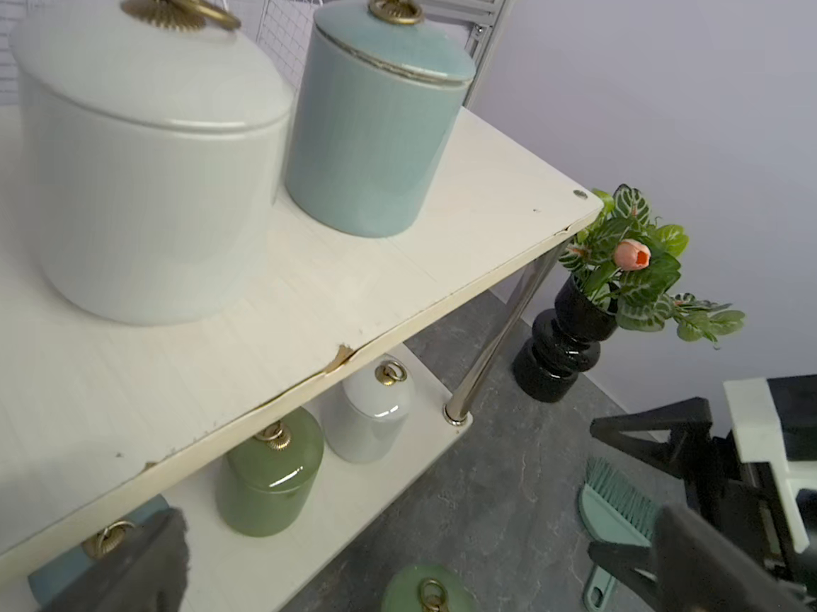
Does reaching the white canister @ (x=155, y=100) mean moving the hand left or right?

Left.

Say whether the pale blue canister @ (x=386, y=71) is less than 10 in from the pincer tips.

Yes.

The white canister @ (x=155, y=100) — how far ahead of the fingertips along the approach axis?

6.3 cm.

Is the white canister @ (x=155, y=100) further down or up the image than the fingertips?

Up.

